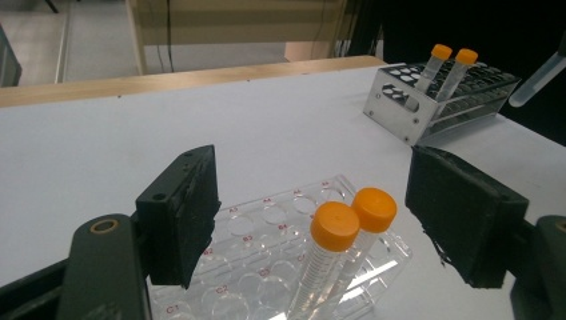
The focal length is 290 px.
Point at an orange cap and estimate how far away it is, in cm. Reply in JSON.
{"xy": [335, 224], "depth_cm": 12.6}
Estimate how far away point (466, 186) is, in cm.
7.6
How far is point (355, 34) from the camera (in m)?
1.55
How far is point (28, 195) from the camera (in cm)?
26.0
